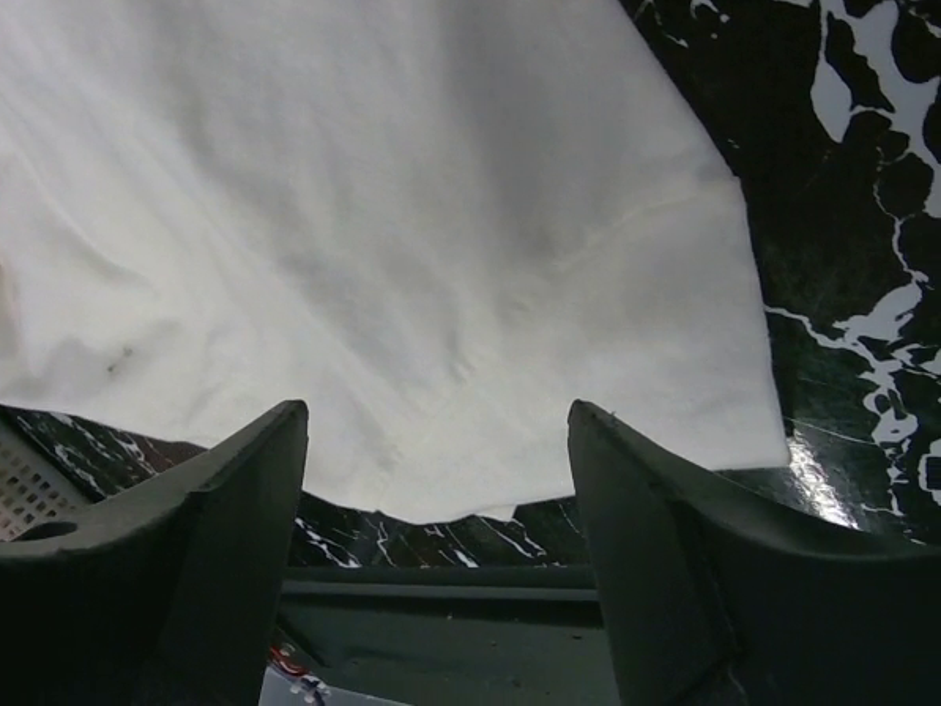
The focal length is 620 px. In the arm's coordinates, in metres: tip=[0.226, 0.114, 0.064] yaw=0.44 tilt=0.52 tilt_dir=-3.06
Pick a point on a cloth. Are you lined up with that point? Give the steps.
Cloth: pixel (399, 189)
Going straight down, the gripper lands at: (493, 335)
Error right in the picture: about -0.027 m
Error up in the picture: about 0.038 m
Picture right, in the arm's axes = (cos(yaw), sin(yaw)) = (cos(0.44), sin(0.44)) = (0.905, 0.426)
Picture up, in the arm's axes = (-sin(yaw), cos(yaw)) = (-0.426, 0.905)
Move = error right * picture right + error up * picture up = -0.027 * (0.905, 0.426) + 0.038 * (-0.426, 0.905) = (-0.041, 0.023) m
Goal = tip + move = (0.226, 0.114) + (-0.041, 0.023) = (0.185, 0.137) m
Distance to move = sqrt((-0.041)^2 + 0.023^2) = 0.047 m
Lined up (within 0.02 m)? 0.047 >= 0.02, so no
